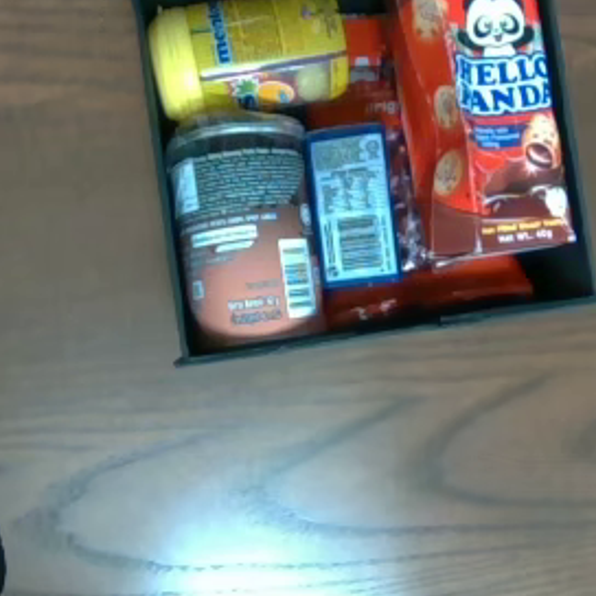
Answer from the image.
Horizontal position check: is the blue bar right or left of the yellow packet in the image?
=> Right
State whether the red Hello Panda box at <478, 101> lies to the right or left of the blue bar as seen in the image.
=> Right
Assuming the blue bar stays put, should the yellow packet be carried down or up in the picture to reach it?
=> Down
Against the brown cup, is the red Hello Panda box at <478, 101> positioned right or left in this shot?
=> Right
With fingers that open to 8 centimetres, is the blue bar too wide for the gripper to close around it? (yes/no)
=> No
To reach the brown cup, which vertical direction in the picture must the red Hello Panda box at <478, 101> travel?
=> Down
